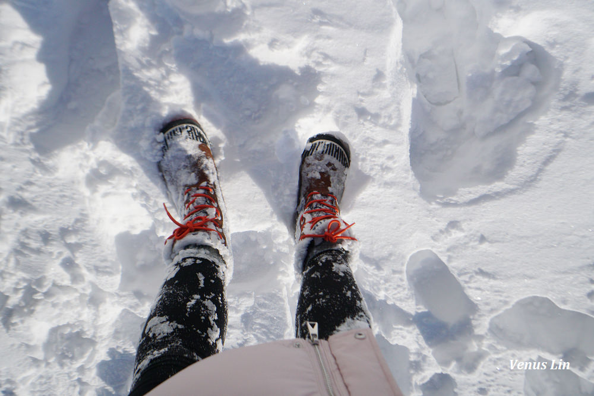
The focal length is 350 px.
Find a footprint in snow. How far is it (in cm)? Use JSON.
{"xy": [443, 311], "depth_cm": 62.3}
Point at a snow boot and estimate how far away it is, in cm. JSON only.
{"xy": [192, 190], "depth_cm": 65.5}
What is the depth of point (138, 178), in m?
0.66
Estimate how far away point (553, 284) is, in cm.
57.8
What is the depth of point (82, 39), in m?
0.65
